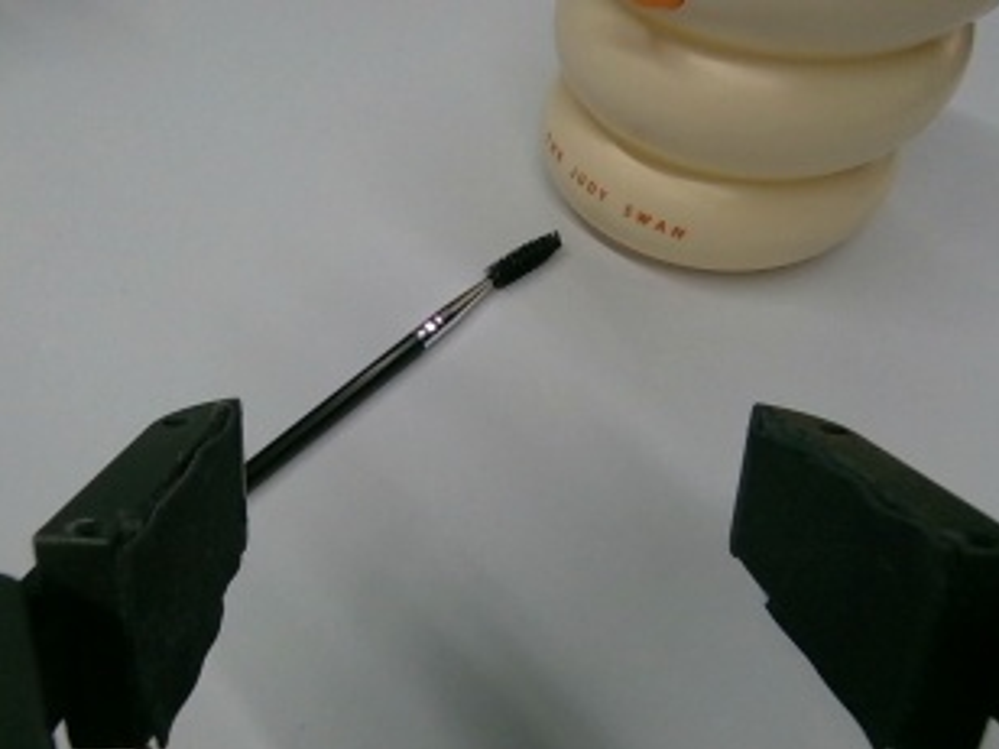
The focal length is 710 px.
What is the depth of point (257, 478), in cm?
17.1
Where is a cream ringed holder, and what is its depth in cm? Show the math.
Pixel: (750, 154)
Opposite edges: (543, 136), (909, 136)
Span in pixels = 909 - 543 = 366 px
Physical span ~ 9.0 cm
Distance = focal length * physical span / span in pixels = 710 * 9.0 / 366 = 17.5 cm
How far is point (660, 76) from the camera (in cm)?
15.9
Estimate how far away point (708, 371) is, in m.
0.18
